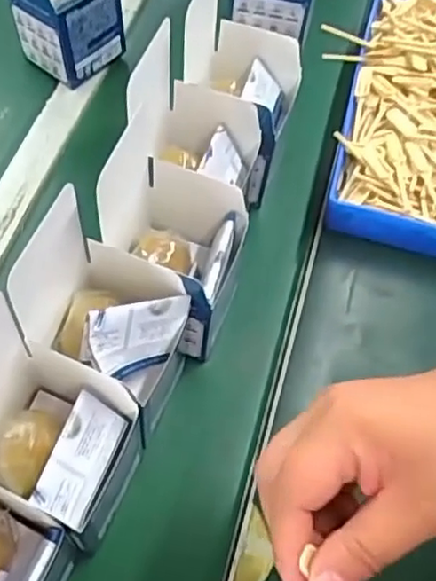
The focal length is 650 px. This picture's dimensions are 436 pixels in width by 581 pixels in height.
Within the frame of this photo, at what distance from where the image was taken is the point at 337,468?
0.967 feet

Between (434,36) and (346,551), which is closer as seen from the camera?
(346,551)

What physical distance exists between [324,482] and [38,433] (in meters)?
0.180

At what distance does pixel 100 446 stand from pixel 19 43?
1.464 feet

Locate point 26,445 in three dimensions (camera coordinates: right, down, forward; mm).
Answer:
(-115, 92, 377)

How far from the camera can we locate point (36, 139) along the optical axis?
62.3 centimetres

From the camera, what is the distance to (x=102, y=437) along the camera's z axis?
407mm

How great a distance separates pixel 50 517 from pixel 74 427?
0.174ft

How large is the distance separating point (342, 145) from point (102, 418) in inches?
13.11

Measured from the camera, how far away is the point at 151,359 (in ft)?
1.459

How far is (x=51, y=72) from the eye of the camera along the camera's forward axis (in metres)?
0.662

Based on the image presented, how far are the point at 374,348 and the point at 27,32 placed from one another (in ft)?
1.477

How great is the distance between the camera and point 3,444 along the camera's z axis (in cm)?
37.8

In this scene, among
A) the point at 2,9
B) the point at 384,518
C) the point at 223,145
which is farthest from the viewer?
the point at 2,9

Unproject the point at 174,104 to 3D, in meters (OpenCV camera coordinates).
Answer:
(-0.037, -0.152, 0.523)

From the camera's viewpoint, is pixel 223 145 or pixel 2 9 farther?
pixel 2 9

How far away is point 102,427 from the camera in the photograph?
409 millimetres

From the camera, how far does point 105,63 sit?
0.669 meters

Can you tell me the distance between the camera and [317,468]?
29.6 cm

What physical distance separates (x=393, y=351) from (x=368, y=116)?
0.227 meters

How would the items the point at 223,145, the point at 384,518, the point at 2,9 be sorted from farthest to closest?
the point at 2,9
the point at 223,145
the point at 384,518

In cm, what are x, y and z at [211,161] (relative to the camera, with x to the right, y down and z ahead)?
(-0.7, -10.2, 51.1)
